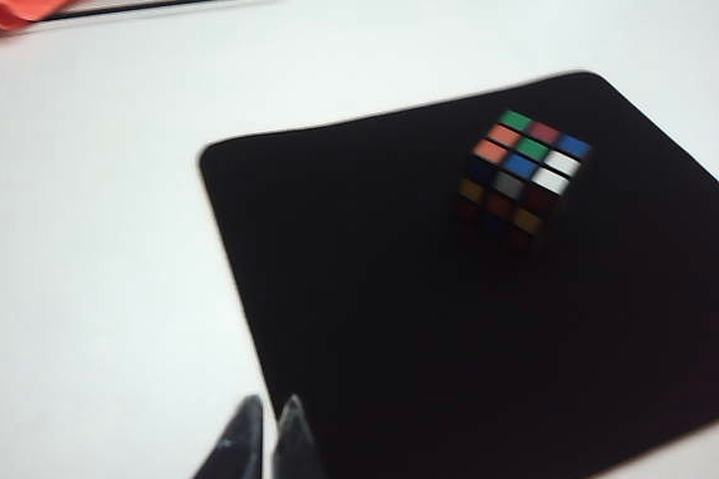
How should I move, left or right, to get my gripper in line with the cube at 522,177? right
Let me know the depth of the cube at 522,177. Report lengths in cm. Just the number. 33.8
